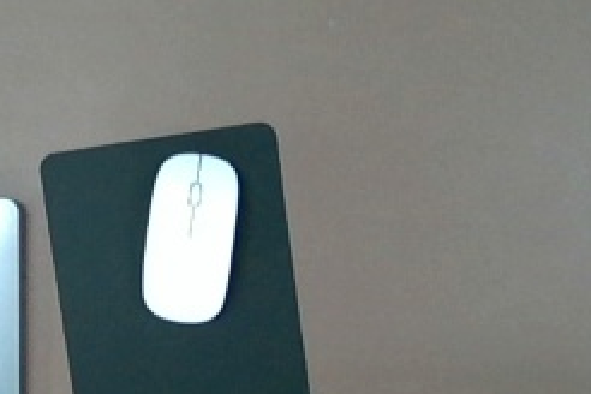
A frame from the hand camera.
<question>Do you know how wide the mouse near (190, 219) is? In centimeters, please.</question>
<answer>5.8</answer>
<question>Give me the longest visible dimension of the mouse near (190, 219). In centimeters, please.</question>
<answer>11.4</answer>
